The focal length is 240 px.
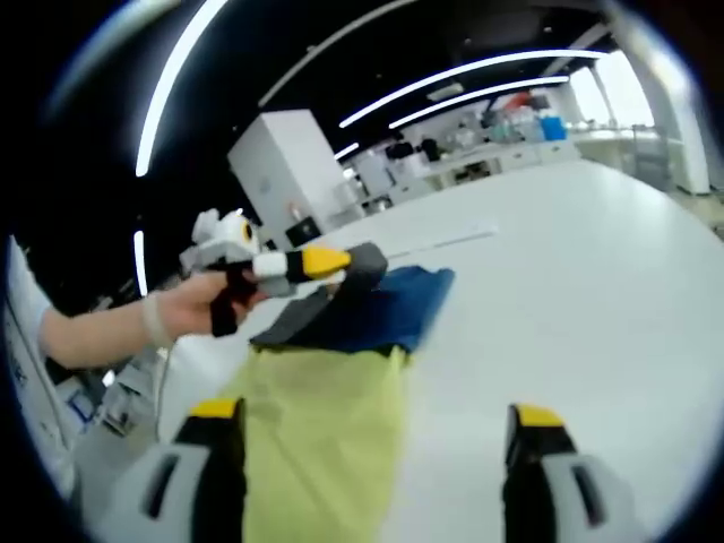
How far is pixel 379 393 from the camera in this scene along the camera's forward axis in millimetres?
187

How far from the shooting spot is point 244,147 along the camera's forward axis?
2.448 metres

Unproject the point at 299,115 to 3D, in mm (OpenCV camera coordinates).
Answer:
(-1072, -2571, 2625)

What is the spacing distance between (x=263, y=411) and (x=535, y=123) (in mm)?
2973

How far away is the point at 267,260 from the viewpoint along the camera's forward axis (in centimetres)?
21.1

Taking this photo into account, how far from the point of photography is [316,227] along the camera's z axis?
9.111 ft

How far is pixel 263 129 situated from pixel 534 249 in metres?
3.226

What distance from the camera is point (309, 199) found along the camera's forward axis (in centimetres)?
266.0

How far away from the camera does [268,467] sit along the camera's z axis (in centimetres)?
15.9

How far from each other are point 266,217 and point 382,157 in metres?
1.818

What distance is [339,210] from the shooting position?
8.991ft

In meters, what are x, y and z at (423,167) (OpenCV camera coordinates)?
(0.579, -1.411, 2.385)

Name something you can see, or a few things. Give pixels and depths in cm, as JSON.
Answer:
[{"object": "blue panel", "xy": [390, 313], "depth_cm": 28.8}]

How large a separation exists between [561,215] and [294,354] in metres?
0.490

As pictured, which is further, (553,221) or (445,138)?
(445,138)

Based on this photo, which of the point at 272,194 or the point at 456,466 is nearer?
the point at 456,466

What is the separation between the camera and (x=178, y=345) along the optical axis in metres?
0.939

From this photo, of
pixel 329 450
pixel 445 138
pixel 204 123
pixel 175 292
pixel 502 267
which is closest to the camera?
pixel 329 450
